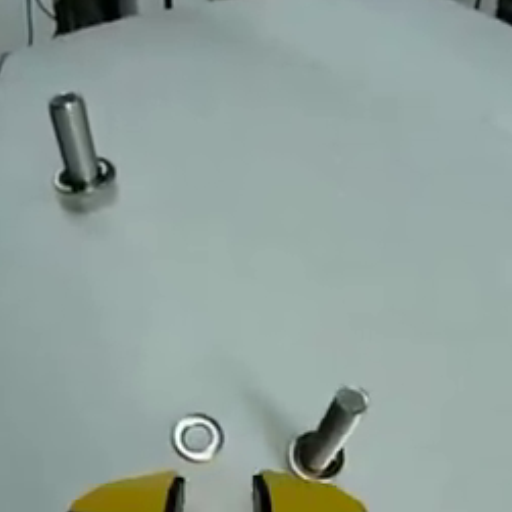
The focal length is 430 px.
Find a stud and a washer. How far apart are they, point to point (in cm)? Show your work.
Stud: at (327, 433), depth ≈ 11.2 cm
Washer: at (198, 439), depth ≈ 15.4 cm
Offset in the image plane ≈ 4.0 cm
Depth offset = 15.4 − 11.2 = 4.2 cm
Straight-line distance = √(offset in the image plane² + depth offset²) = √(4.0² + 4.2²) = 5.8 cm
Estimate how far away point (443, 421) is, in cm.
15.0
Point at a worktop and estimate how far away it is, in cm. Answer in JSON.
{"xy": [500, 268], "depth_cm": 20.1}
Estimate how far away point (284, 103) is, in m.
0.317
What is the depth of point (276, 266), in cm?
20.7
